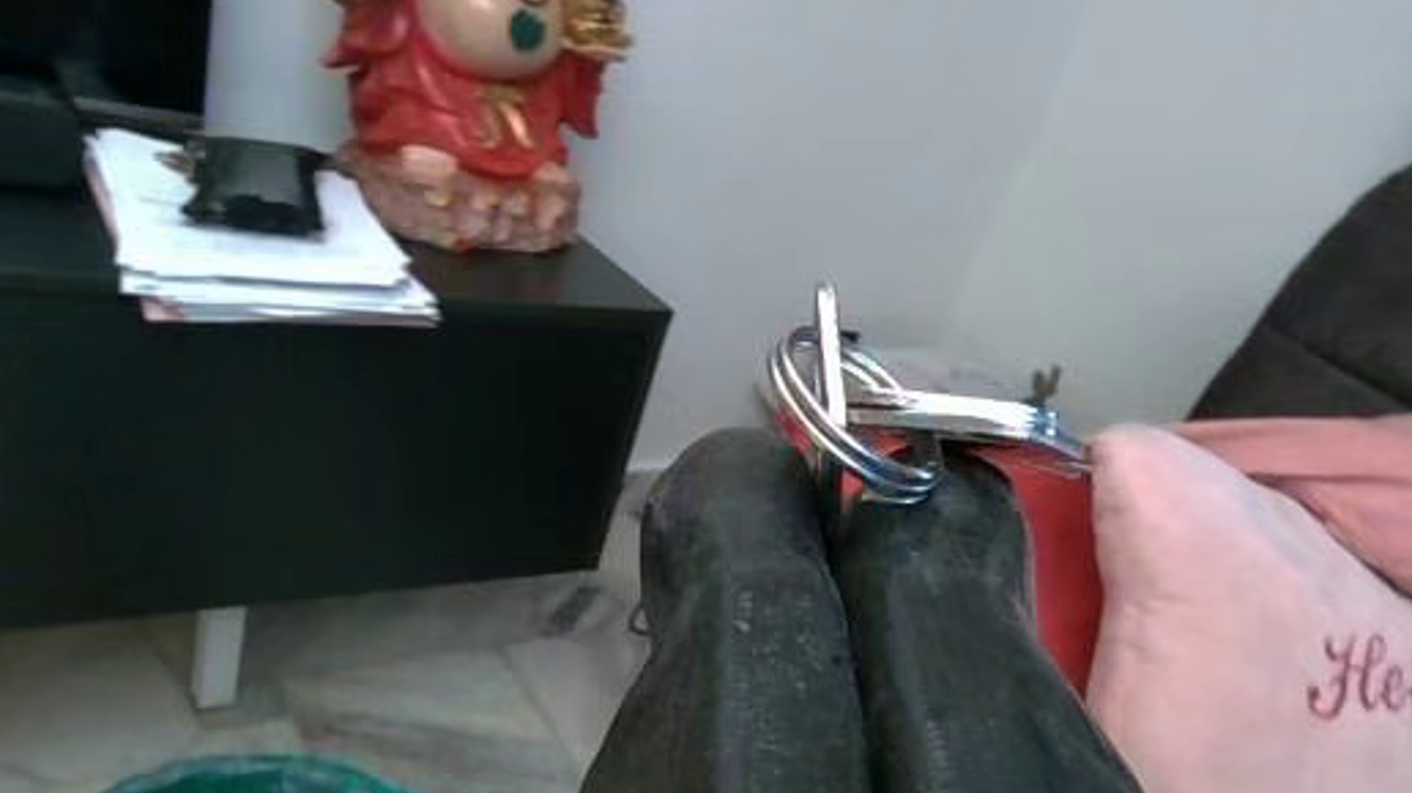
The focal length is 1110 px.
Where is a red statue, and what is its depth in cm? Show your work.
Pixel: (477, 31)
Edges: (337, 32), (625, 32)
Span in the image = 625 - 337 = 288 px
Actual span: about 29.5 cm
Distance from the camera = focal length * actual span / span in the image = 1110 * 29.5 / 288 = 113.7 cm
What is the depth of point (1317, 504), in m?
0.816
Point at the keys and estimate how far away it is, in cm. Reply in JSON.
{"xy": [964, 417], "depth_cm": 9.2}
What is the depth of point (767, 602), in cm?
7.0
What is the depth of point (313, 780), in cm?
87.4
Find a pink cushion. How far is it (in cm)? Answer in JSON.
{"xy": [1295, 712], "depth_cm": 70.5}
